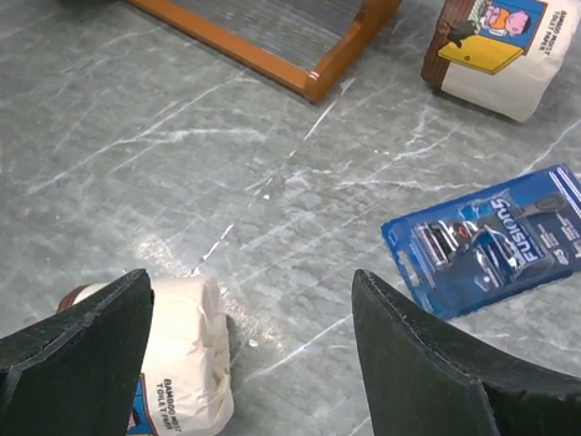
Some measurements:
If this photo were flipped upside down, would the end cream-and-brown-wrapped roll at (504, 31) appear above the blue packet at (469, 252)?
no

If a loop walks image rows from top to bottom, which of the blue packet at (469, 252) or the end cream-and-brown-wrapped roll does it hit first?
the end cream-and-brown-wrapped roll

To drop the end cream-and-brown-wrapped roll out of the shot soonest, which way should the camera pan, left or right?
left

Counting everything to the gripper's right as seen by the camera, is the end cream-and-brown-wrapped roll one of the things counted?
yes

